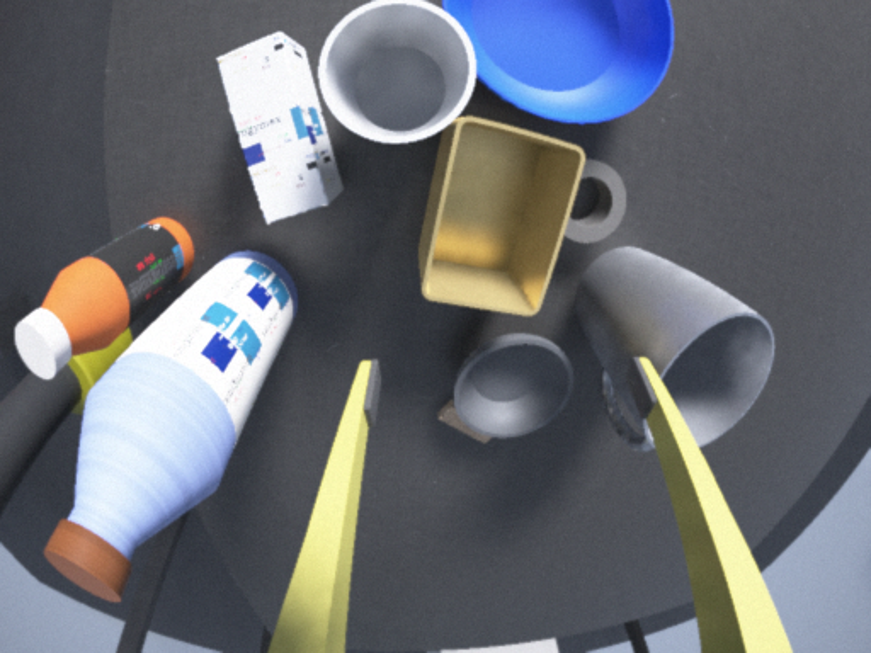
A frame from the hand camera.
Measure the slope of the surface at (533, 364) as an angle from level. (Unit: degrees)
1°.

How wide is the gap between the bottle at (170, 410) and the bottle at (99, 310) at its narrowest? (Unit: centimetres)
1.7 cm.

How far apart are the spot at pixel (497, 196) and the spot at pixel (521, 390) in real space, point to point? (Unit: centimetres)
14.8 cm.

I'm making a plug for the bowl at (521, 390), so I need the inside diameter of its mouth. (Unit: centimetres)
8.0 cm.

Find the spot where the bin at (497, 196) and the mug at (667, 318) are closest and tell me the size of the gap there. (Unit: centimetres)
4.6 cm.

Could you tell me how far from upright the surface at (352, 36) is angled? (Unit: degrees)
1°.

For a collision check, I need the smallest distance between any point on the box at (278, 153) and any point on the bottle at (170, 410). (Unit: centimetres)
3.8 cm.

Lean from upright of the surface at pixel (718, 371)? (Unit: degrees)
2°.

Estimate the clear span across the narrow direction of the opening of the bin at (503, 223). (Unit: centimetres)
5.9 cm.

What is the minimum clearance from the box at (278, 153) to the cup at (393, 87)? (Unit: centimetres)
1.9 cm.

